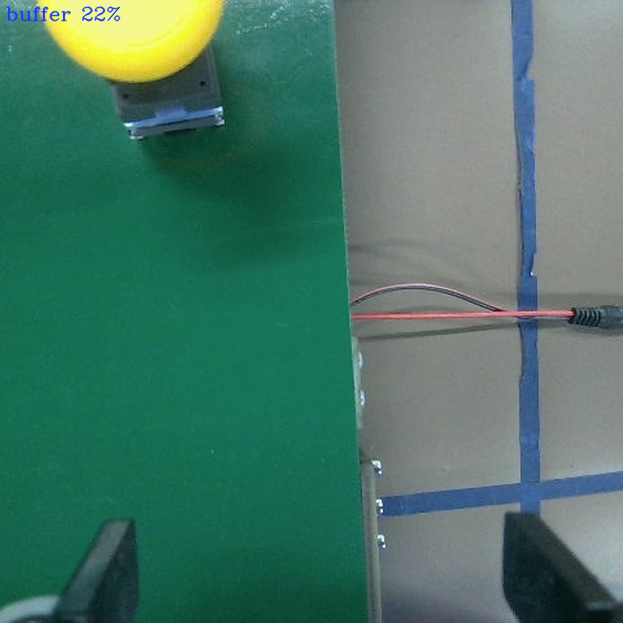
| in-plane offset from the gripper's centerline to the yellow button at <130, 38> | 1.6 inches left / 4.6 inches up. |
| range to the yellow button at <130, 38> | 5.0 inches. |
